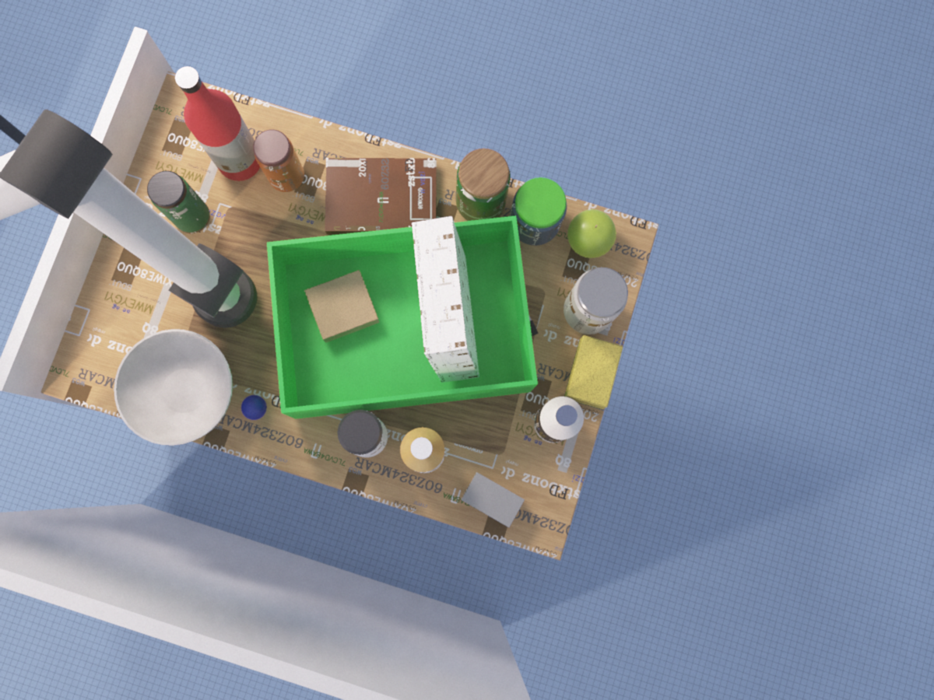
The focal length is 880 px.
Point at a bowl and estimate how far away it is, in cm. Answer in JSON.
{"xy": [173, 387], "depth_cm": 141.6}
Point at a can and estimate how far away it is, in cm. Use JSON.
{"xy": [362, 433], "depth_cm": 129.4}
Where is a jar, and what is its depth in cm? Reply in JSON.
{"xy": [178, 201], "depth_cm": 132.3}
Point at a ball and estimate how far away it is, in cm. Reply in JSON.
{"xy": [254, 407], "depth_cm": 138.0}
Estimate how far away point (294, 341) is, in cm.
143.3
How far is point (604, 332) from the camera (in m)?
1.450
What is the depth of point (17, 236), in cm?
220.3
